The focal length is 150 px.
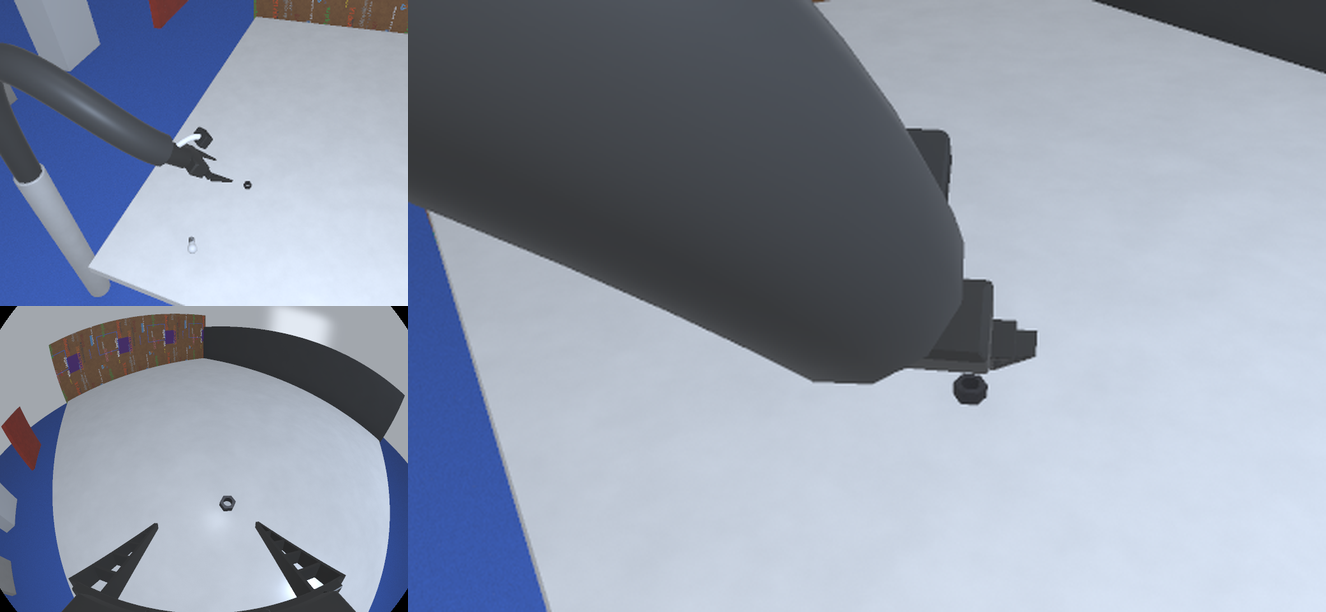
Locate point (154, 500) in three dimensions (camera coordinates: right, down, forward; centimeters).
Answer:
(-7.2, 6.0, 20.7)

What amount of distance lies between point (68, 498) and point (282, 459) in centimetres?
41.7

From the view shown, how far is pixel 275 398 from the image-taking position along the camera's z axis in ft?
1.551

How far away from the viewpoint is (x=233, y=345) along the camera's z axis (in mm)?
771

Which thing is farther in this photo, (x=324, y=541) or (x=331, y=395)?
(x=331, y=395)

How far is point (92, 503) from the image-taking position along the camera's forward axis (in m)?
0.194

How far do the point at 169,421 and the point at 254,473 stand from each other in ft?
0.754

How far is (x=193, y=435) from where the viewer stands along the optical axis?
0.310 meters

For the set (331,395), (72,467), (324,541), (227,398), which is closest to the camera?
(324,541)

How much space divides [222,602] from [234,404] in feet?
1.459

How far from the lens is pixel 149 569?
0.455ft

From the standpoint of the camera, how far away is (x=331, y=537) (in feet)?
0.495

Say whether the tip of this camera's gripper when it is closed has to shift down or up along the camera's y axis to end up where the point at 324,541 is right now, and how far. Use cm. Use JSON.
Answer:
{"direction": "down", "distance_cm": 6.6}

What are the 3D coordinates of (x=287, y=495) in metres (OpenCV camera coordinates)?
(0.133, 0.059, 0.210)

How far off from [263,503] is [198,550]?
0.377 feet

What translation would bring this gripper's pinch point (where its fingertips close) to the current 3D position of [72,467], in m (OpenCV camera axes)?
(-0.293, -0.039, 0.126)

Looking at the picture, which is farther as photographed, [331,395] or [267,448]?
[331,395]

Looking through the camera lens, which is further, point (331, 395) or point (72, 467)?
point (331, 395)

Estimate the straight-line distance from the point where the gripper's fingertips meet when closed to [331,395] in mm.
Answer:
804

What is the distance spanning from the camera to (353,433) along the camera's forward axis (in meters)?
0.359

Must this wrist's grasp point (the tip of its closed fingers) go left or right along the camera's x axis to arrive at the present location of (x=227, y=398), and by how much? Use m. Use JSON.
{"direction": "right", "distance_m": 0.073}

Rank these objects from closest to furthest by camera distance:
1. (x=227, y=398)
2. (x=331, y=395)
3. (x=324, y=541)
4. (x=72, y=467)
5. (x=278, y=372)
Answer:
(x=324, y=541) → (x=72, y=467) → (x=227, y=398) → (x=331, y=395) → (x=278, y=372)

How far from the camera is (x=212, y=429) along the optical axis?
0.325 meters

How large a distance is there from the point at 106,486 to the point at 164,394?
1.214 feet

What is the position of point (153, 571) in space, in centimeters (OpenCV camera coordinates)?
(-6.1, 13.5, 13.8)

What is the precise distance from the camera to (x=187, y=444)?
290 millimetres

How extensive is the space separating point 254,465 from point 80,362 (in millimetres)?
963
